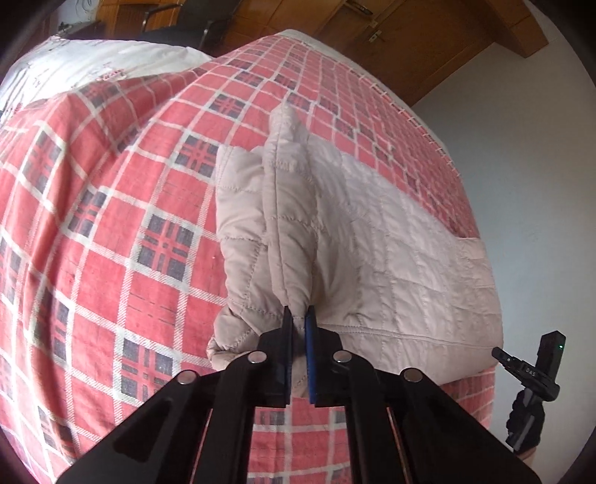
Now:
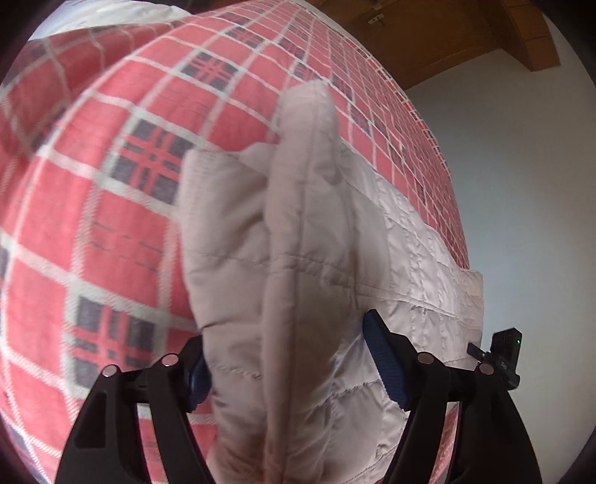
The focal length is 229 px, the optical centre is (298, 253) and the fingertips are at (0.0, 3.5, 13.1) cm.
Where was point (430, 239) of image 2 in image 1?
[402, 198]
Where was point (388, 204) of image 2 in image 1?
[350, 168]
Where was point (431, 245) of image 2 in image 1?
[402, 202]
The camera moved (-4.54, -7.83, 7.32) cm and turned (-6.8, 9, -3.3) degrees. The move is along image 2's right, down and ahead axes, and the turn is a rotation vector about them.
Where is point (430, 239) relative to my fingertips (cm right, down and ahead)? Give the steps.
Same point in image 1: (402, 198)
Lens distortion: too large to triangulate
Estimated depth: about 22.3 cm
Right of the camera: about 14.6 cm
Down from the camera: about -1.4 cm
Offset = (right, down, depth) - fingertips = (14.6, -1.4, 22.3) - (0.0, 3.5, 13.1) = (14.6, -4.9, 9.2) cm
If I closed now, would that point be between the fingertips? no
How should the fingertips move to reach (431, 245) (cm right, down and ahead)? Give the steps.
Same point in image 1: (402, 202)
Lens distortion: too large to triangulate
Estimated depth: about 22.2 cm
Right of the camera: about 14.7 cm
Down from the camera: about -0.8 cm
Offset = (right, down, depth) - fingertips = (14.7, -0.8, 22.2) - (0.0, 3.5, 13.1) = (14.7, -4.3, 9.1) cm
If I closed now, would that point be between the fingertips? no
